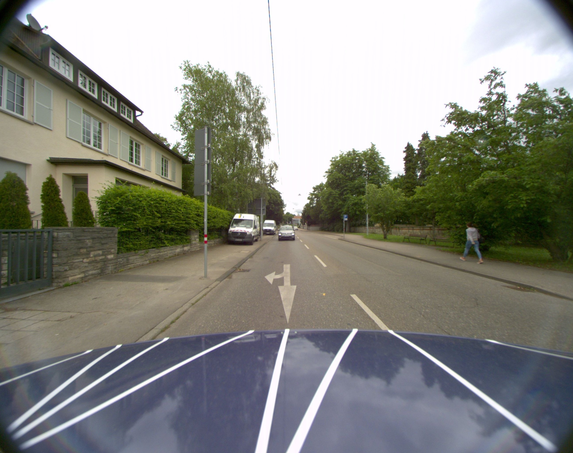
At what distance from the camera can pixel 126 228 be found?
648 cm

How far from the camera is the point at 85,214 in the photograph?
7595 mm

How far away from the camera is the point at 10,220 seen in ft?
18.0

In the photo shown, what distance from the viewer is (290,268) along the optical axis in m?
8.64

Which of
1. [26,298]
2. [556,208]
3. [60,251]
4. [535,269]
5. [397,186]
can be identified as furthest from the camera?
[397,186]

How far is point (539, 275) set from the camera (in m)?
7.51

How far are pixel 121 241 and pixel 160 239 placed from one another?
5.87 feet

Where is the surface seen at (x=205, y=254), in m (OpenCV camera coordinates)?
(-4.61, 1.42, 11.37)

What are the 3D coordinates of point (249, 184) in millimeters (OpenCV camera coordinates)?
(-3928, -4496, 20422)

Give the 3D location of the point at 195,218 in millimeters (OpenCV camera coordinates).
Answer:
(-4886, -541, 10618)

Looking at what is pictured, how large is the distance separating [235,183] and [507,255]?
62.1 ft

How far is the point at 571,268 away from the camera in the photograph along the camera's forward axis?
294 inches

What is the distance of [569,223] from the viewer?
7081mm

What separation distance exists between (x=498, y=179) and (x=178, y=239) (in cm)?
1344

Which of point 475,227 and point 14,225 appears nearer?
point 14,225

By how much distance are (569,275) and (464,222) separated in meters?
4.05

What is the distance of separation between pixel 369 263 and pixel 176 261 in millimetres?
9021

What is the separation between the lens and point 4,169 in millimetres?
7145

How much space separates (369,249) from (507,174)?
9.32 m

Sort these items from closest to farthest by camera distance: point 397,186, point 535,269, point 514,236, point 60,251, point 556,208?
point 60,251 < point 556,208 < point 535,269 < point 514,236 < point 397,186

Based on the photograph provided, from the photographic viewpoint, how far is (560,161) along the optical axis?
6.29 metres

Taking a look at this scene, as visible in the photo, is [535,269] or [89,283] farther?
[535,269]

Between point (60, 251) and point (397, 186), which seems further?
point (397, 186)
